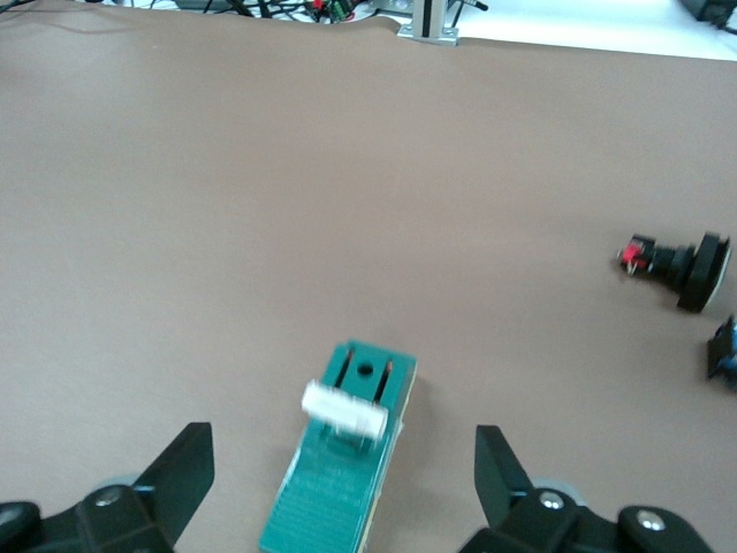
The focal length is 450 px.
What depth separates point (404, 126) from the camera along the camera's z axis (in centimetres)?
46.5

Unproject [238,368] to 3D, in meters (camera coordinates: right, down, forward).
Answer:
(-0.086, 0.056, 0.287)

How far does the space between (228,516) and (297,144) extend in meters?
0.337

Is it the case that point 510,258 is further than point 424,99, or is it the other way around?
point 424,99

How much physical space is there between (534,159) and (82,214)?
41.4cm

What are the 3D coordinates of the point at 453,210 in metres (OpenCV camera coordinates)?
(0.069, -0.061, 0.381)

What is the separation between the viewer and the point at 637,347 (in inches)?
11.55

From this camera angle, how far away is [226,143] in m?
0.449

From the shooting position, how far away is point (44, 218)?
1.251 ft

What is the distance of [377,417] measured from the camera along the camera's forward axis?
18.9cm

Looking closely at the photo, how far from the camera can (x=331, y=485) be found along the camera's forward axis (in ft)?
0.694

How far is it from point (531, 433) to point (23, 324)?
0.346 meters

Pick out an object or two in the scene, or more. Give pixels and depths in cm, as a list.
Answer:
- switch (336, 483): 21.2 cm

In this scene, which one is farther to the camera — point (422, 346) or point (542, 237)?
point (542, 237)

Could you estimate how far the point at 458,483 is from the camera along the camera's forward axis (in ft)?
0.788

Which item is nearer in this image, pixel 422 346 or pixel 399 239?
pixel 422 346

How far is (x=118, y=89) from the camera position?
20.67 inches

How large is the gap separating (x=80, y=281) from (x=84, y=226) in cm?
6.5
